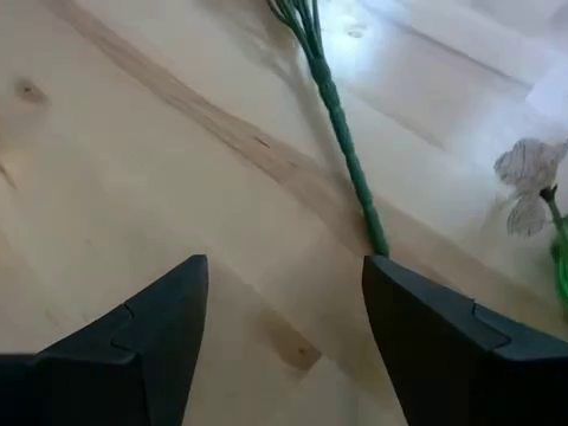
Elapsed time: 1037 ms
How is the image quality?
It is rather soft and slightly blurry, with a bright glare toward the top right.

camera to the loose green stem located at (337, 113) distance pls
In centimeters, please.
~15.6 cm

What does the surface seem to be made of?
Light, knotty wood

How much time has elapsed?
1037 ms

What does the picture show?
Two dark gripper fingers are over a pale wooden surface, with a long green stem-like object ahead and part of a whitish flower-like item at the right edge.

